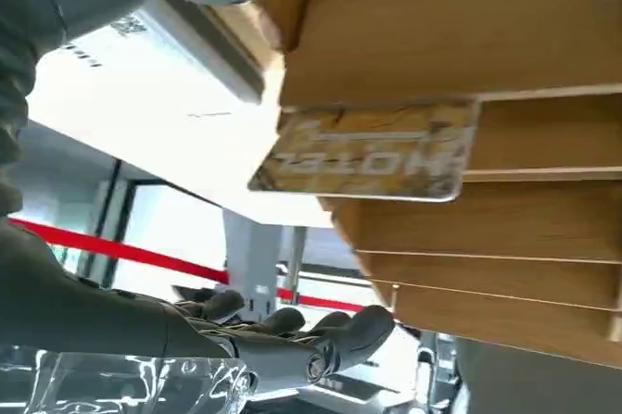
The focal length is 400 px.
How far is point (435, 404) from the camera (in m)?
1.964
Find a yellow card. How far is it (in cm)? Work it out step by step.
Pixel: (367, 149)
Edge pixels: (272, 150), (469, 150)
Size in pixels = 469 - 272 = 197 px
Actual size ≈ 5.2 cm
Depth = focal length * actual size / size in pixels = 400 * 5.2 / 197 = 10.6 cm
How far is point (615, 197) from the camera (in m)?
0.133
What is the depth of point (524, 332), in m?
0.183
